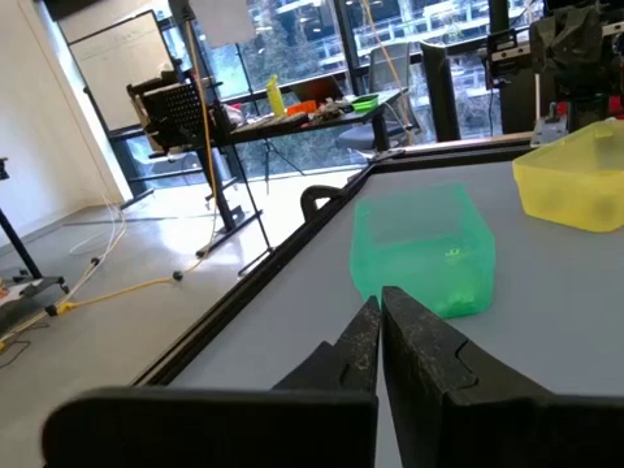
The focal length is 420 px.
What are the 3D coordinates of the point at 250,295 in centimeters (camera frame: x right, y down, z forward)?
(-7.2, 7.3, 49.8)

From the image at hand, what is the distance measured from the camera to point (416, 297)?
1.188 ft

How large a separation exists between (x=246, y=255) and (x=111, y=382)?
1.114 metres

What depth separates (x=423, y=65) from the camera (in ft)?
8.113

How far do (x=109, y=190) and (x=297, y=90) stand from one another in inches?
120.18

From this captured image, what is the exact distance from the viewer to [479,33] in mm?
2821

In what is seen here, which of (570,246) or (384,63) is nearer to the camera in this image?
(570,246)

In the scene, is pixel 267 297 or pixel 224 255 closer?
pixel 267 297

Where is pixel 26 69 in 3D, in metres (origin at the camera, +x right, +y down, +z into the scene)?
(-2.651, -1.531, 4.029)

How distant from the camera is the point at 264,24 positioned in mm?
3350

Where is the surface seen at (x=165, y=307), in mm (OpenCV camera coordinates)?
(-821, 415, 2409)

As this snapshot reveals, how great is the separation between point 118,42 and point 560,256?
423.5cm

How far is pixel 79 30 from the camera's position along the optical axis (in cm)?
389.1

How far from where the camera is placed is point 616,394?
0.259 metres

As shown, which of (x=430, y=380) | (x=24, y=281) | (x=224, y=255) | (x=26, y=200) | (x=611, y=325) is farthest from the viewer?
(x=26, y=200)

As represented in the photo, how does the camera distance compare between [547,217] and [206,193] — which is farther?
[206,193]

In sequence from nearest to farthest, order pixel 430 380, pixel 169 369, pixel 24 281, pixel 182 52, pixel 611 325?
pixel 430 380 < pixel 611 325 < pixel 169 369 < pixel 24 281 < pixel 182 52

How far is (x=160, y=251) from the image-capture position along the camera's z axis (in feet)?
10.692

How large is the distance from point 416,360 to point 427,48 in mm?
2655

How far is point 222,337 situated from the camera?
0.444 meters

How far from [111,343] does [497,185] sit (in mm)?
2183

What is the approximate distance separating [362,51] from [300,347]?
3.178 metres

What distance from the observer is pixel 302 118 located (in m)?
2.084
